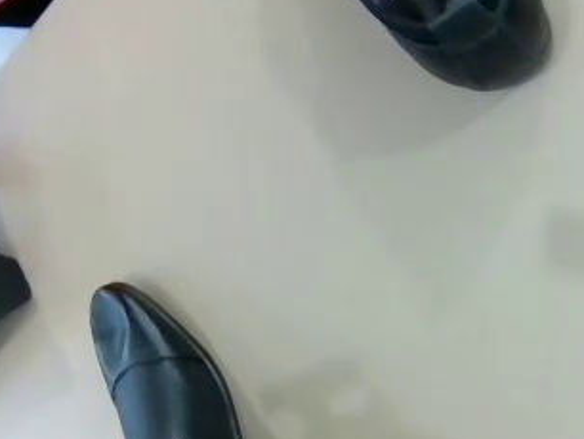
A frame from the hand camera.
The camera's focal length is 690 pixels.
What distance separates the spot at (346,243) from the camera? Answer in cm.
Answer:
42.0
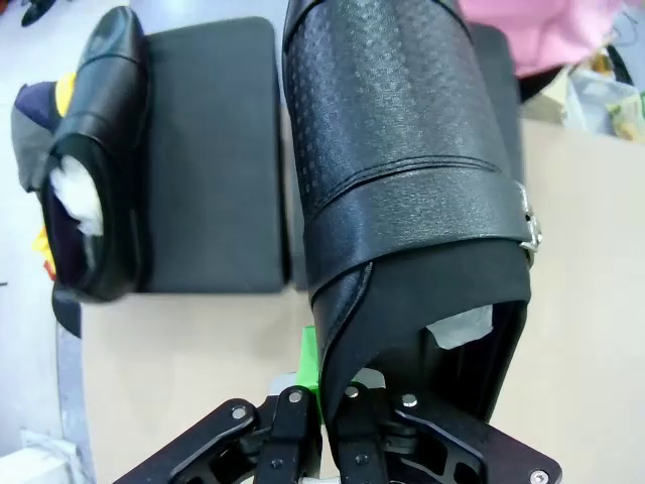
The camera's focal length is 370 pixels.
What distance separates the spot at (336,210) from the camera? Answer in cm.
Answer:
9.5
